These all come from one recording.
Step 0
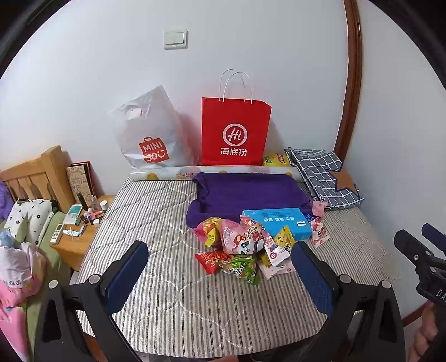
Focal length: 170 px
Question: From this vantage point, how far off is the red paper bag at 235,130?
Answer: 557 mm

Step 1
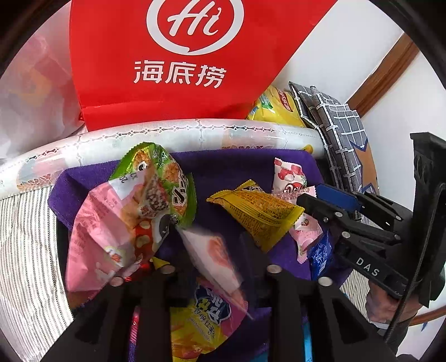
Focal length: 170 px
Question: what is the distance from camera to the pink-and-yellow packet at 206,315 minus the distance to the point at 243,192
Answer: -79 mm

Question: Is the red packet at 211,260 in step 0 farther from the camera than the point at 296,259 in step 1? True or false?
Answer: true

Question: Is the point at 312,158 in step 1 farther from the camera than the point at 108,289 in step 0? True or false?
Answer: true

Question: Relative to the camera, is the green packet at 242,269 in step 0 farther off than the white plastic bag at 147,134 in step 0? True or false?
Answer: false

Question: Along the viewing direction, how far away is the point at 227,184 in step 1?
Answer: 198 mm

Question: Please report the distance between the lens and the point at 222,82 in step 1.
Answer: 161 mm

